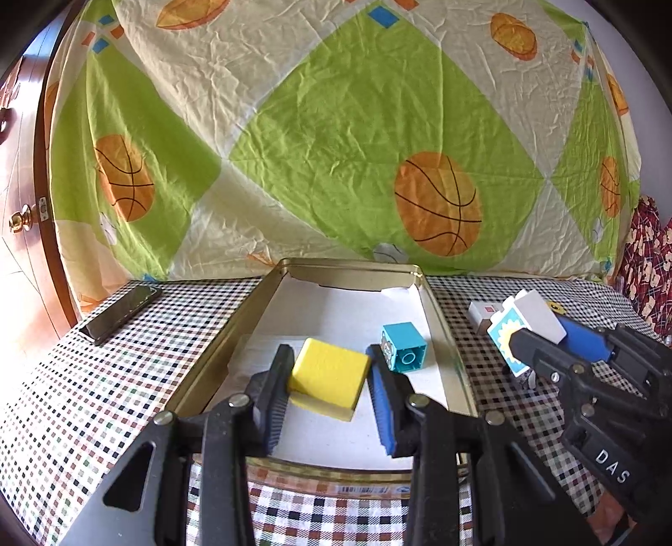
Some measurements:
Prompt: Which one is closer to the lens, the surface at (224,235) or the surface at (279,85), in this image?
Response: The surface at (279,85)

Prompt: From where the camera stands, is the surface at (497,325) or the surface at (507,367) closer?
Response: The surface at (497,325)

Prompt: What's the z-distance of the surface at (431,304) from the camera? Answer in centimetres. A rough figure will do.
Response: About 26 centimetres

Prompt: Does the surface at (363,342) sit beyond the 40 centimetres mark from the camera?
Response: No

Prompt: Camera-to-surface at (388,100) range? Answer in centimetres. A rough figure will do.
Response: About 28 centimetres

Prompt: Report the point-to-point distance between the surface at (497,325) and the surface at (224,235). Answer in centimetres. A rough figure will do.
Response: About 38 centimetres

